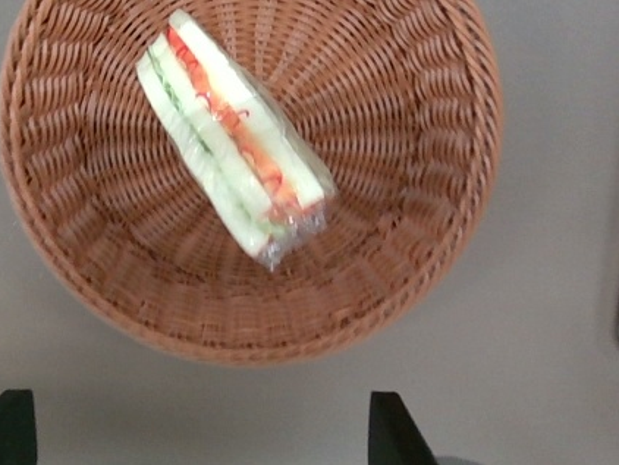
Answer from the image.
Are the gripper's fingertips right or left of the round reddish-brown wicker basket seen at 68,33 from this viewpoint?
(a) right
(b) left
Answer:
a
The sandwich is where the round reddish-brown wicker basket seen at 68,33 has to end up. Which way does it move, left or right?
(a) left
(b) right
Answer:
b
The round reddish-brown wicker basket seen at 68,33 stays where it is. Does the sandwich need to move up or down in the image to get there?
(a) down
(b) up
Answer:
b
